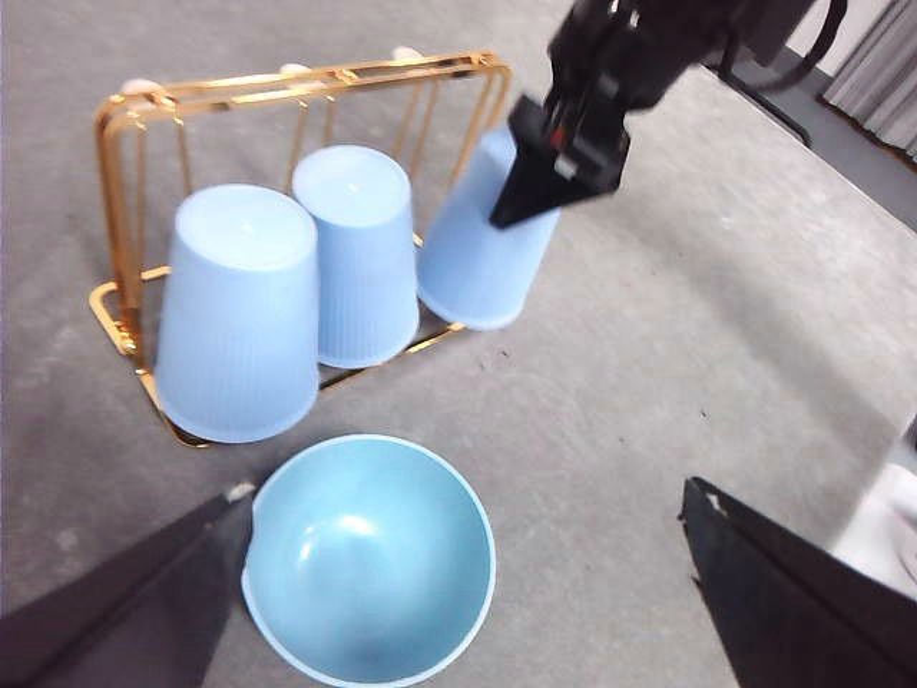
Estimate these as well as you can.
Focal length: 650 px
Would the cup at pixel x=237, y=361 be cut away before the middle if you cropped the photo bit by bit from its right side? No.
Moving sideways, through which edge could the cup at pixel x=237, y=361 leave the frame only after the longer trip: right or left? Right.
